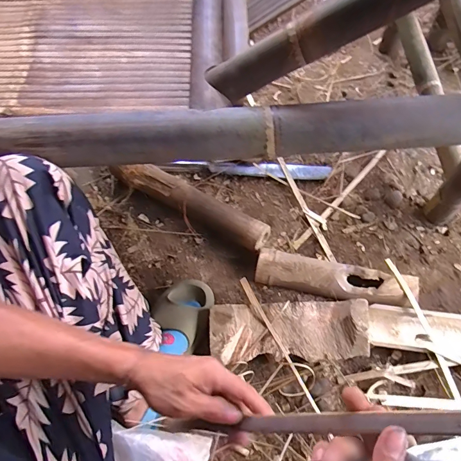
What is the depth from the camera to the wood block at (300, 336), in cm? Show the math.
Edge pixels: (209, 335), (368, 329)
Physical size across the line of sight ≈ 29.8 cm
Size in the image = √((368 - 209)² + (335 - 329)²) = 159 px
Focal length ≈ 360 px
Depth = focal length × physical size / size in the image = 360 × 29.8 / 159 = 67.5 cm
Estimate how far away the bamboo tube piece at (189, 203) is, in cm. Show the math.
Edge pixels: (116, 166), (264, 245)
Physical size across the line of sight ≈ 37.2 cm
Size in the image = √((264 - 116)² + (245 - 166)²) = 168 px
Depth = focal length × physical size / size in the image = 360 × 37.2 / 168 = 79.7 cm
